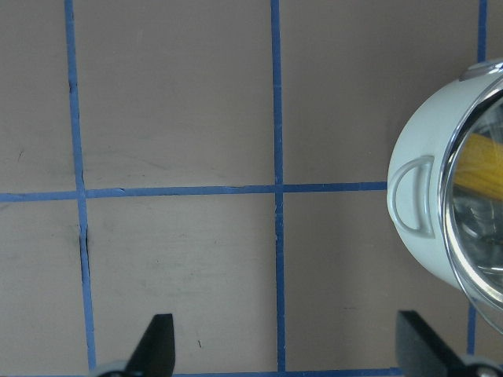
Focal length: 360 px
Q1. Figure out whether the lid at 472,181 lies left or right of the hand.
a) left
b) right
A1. b) right

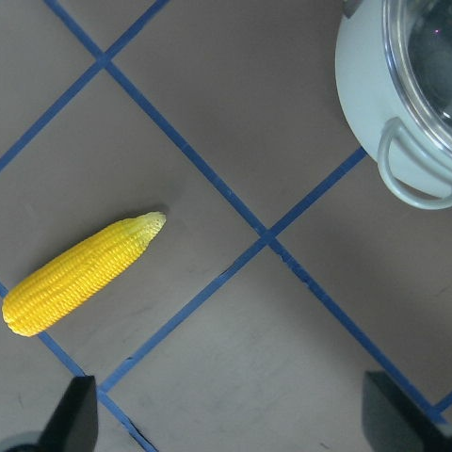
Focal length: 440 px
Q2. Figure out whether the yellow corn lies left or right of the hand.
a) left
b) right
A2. a) left

